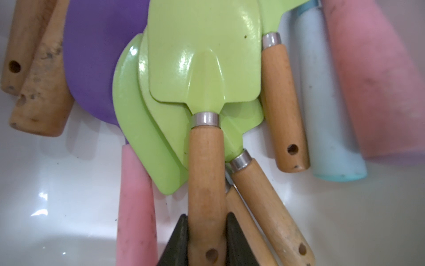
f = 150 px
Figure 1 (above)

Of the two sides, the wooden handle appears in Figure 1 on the right.
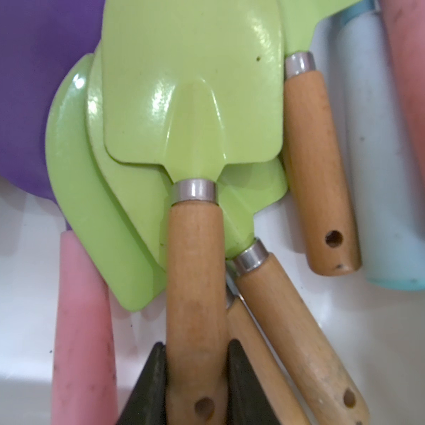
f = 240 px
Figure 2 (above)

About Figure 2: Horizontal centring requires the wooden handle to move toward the left.
